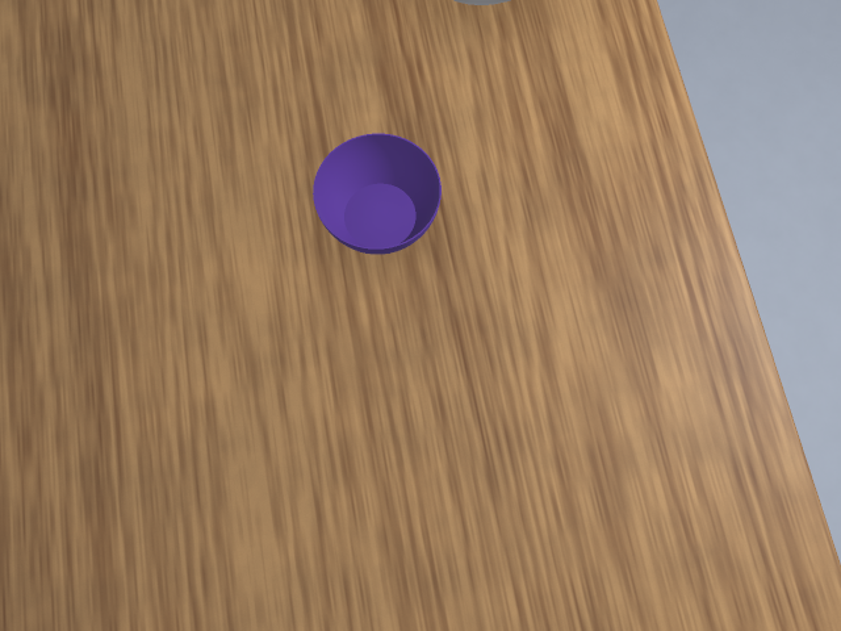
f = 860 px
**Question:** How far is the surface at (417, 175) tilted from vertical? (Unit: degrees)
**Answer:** 25

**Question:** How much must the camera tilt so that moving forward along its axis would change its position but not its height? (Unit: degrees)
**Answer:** 71

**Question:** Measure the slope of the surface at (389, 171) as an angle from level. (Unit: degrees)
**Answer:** 59

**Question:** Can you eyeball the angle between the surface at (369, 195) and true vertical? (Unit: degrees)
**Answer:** 90

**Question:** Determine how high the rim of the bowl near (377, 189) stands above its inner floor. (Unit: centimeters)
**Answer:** 4.8

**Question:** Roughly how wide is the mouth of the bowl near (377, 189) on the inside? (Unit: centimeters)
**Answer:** 10.0

